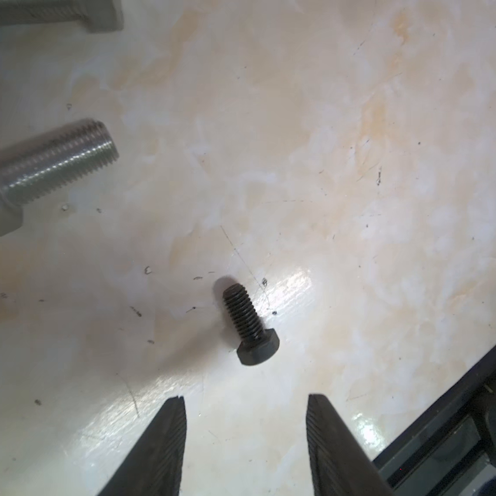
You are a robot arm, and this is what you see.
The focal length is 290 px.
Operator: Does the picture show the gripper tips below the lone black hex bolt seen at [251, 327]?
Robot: yes
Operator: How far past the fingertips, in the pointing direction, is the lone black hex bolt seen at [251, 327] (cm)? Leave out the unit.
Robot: 4.1
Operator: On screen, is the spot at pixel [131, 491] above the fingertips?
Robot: no
